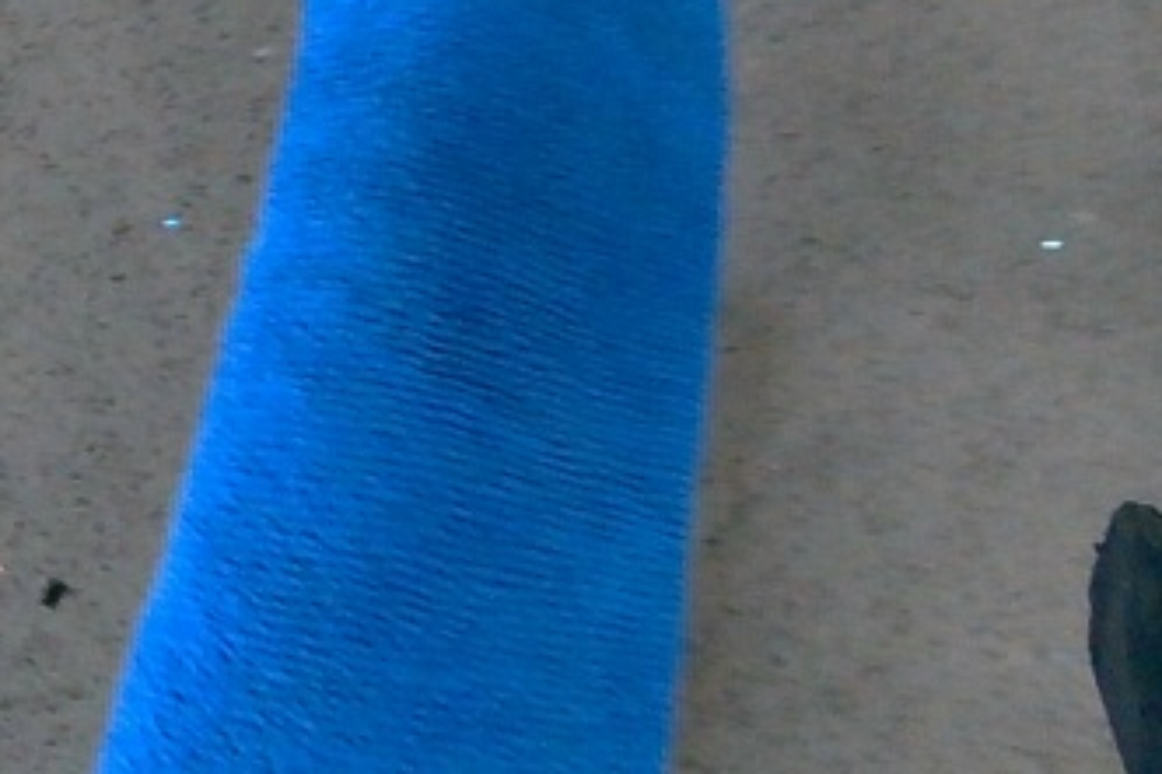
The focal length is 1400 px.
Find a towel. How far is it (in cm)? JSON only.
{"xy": [446, 457], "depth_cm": 24.8}
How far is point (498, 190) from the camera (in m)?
0.267
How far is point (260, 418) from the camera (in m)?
0.254
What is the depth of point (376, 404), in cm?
25.0
